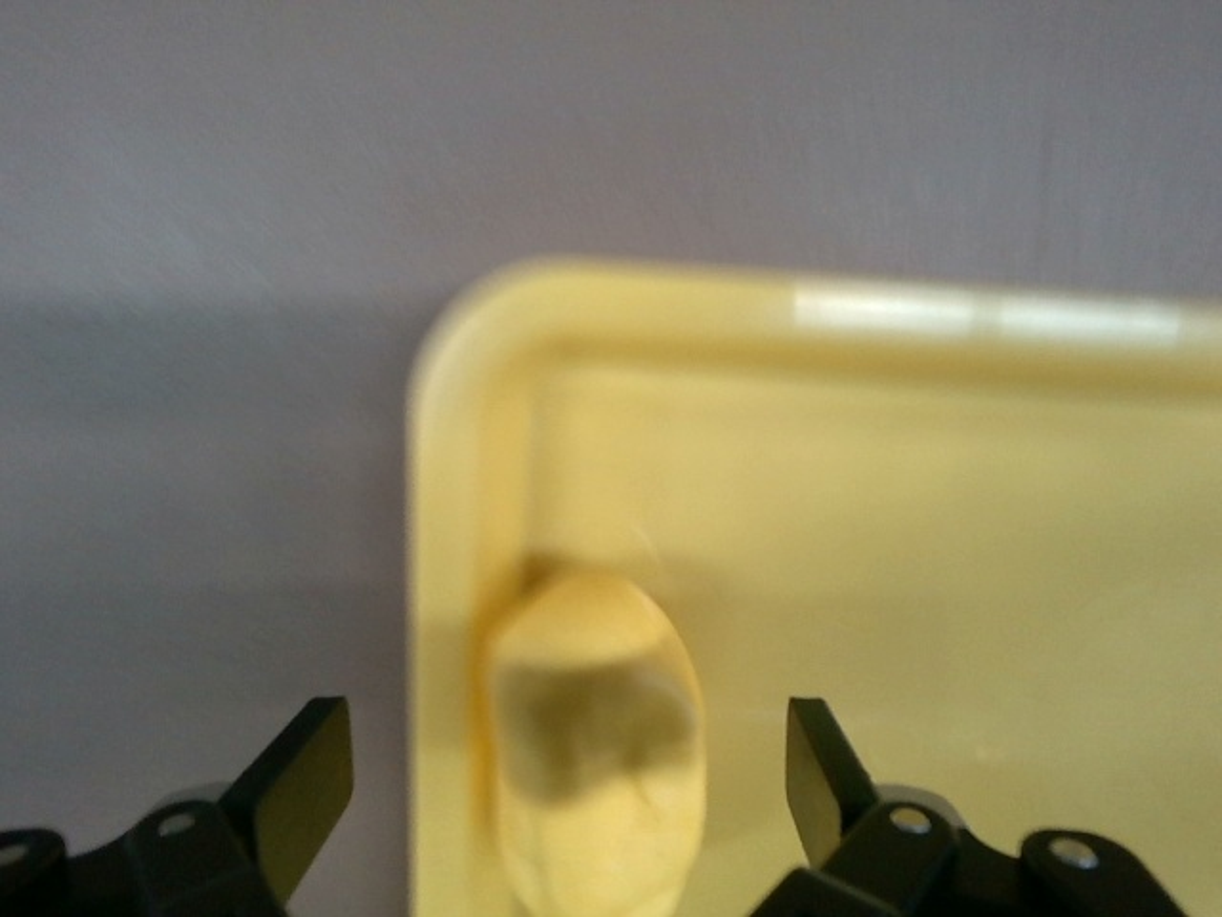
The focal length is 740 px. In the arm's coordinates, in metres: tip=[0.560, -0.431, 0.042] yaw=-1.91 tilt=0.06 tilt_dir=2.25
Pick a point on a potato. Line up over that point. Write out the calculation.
Potato: pixel (594, 747)
Spot straight below the gripper: (574, 722)
Offset right in the image ≈ 0.005 m
Offset up in the image ≈ -0.007 m
Image right, in the arm's axes = (cos(yaw), sin(yaw)) = (cos(-1.91), sin(-1.91)) = (-0.333, -0.943)
Image up, in the arm's axes = (-sin(yaw), cos(yaw)) = (0.943, -0.333)
Move = offset right × image right + offset up × image up = 0.005 × (-0.333, -0.943) + (-0.007) × (0.943, -0.333) = (-0.008, -0.002) m
Goal = tip + move = (0.560, -0.431) + (-0.008, -0.002) = (0.552, -0.433) m
Length of the move = √((-0.008)² + (-0.002)²) = 0.008 m
Lined up to begin with (within 0.02 m)? 0.008 < 0.02, so yes
